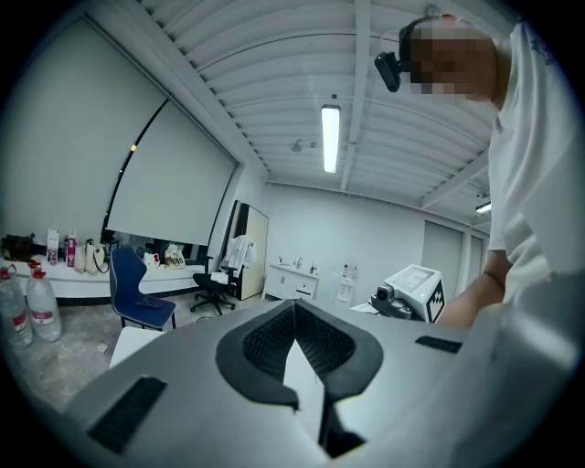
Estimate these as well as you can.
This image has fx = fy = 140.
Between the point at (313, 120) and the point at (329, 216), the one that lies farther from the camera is the point at (329, 216).
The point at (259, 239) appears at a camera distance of 3.22 m.
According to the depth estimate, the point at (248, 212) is 2.80 m from the camera.
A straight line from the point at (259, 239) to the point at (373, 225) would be 2.78 m long.
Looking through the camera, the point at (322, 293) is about 3.03 m away.
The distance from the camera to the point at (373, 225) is 3.07 m.
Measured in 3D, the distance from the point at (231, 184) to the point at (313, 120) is 2.04 m.
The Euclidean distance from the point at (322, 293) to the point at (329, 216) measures 1.88 m.
